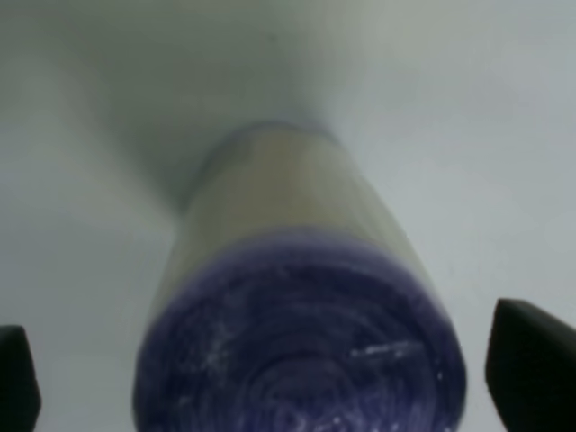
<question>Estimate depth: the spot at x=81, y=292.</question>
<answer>22.7 cm</answer>
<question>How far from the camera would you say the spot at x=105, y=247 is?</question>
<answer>22.2 cm</answer>
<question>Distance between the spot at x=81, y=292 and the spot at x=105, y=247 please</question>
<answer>2.2 cm</answer>
